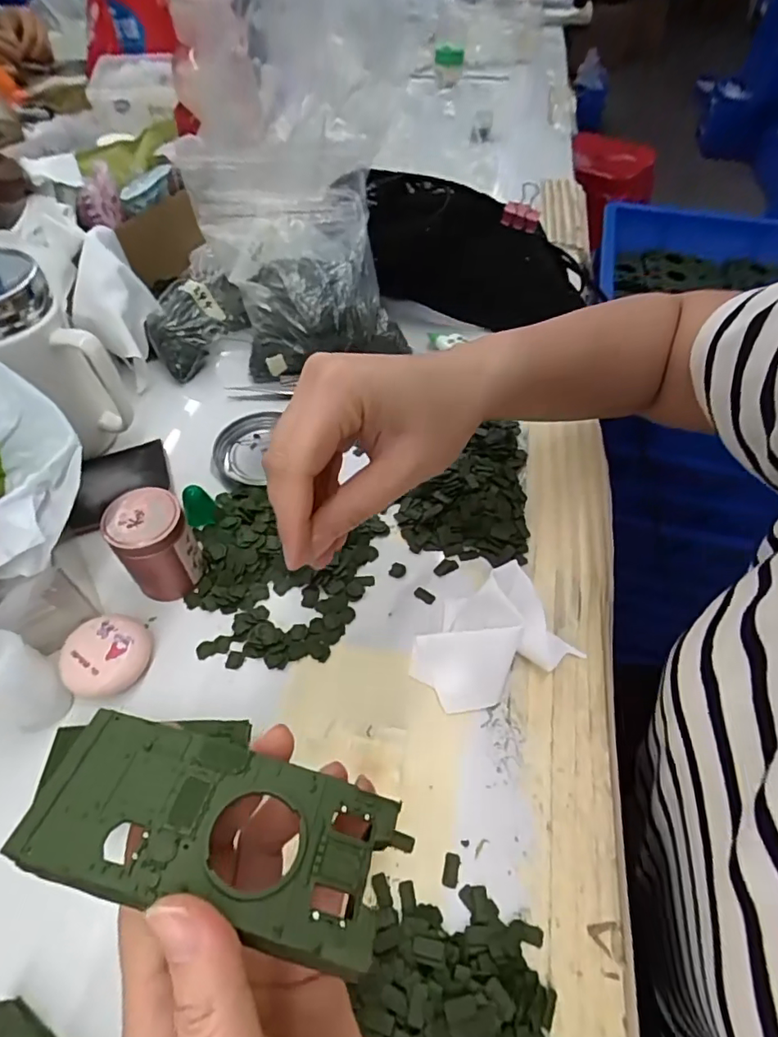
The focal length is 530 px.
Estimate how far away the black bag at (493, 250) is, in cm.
53.3
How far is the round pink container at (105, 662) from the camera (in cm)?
31.6
